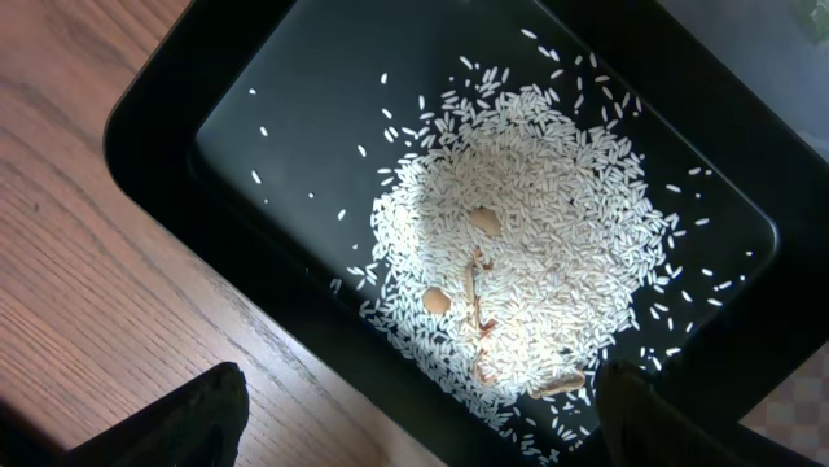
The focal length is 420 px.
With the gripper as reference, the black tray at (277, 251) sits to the left.
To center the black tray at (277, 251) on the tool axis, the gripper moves 2.7 in left and 1.0 in down.
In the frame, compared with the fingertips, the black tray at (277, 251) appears higher.
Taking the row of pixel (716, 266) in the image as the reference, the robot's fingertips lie below it.
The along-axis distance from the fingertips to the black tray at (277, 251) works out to 4.4 in.
